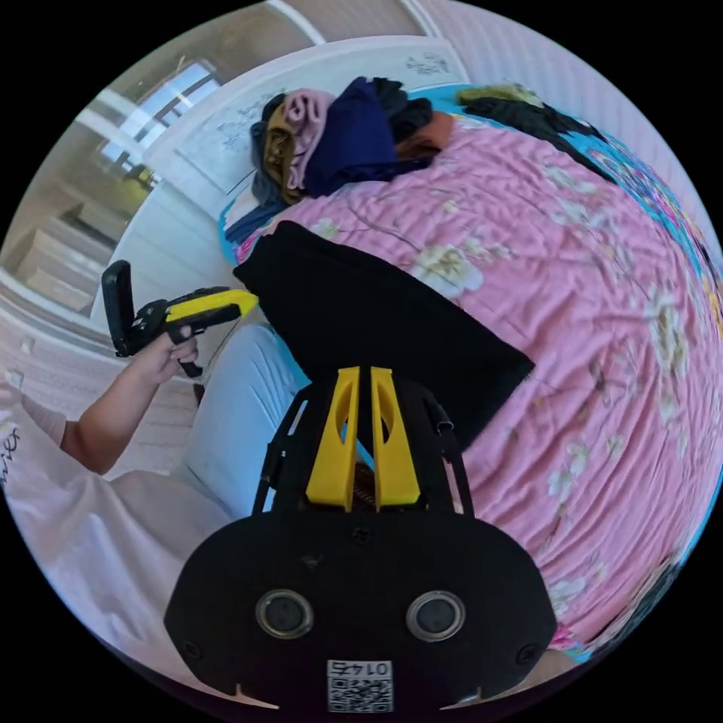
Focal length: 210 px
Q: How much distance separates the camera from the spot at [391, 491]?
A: approx. 6.0 cm
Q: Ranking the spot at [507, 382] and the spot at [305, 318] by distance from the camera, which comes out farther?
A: the spot at [305, 318]
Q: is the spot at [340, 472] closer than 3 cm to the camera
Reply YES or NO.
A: NO
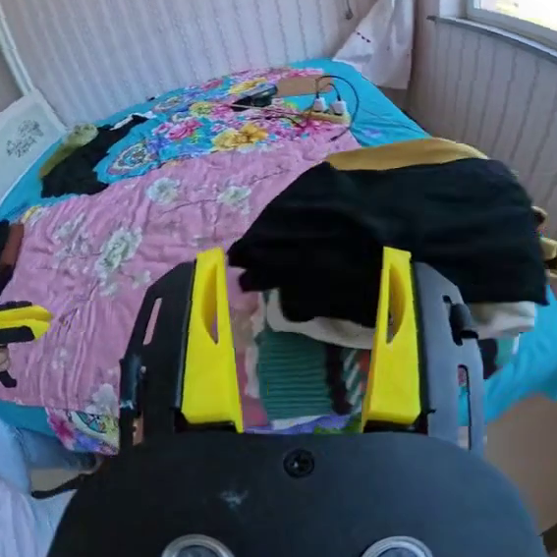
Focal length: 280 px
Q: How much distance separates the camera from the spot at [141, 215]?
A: approx. 74.9 cm
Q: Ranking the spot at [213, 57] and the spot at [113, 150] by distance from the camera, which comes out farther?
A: the spot at [213, 57]
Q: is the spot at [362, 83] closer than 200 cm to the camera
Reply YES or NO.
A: YES
